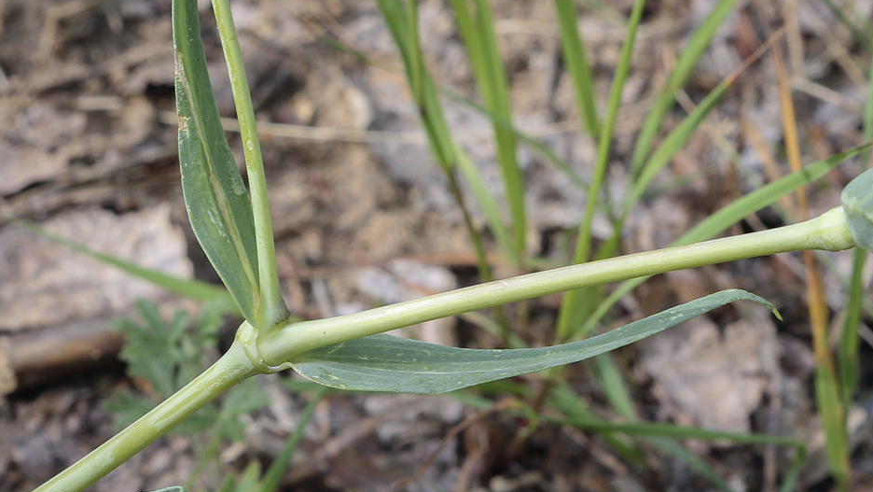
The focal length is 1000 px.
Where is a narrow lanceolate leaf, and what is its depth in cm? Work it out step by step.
Pixel: (474, 364)
Edge pixels: (305, 376), (771, 305)
Span in the image = sqrt((771 - 305)^2 + (376 - 305)^2) = 471 px
Physical span ≈ 5.9 cm
Depth = focal length * physical span / span in the image = 1000 * 5.9 / 471 = 12.5 cm
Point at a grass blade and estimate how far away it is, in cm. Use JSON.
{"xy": [631, 27], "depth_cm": 16.7}
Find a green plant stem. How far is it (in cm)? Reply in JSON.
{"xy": [235, 66], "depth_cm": 12.5}
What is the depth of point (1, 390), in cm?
20.7
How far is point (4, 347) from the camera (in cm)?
20.8
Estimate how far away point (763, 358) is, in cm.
21.8
